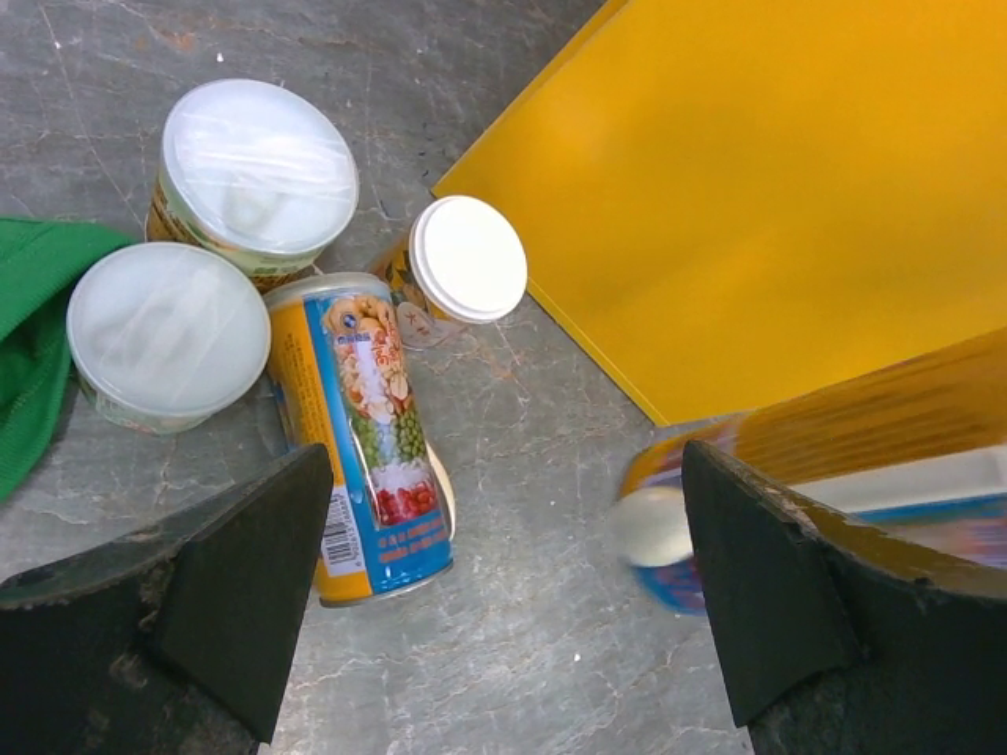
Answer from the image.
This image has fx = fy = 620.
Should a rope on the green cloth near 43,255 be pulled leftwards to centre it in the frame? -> no
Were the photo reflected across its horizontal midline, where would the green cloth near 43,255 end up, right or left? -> left
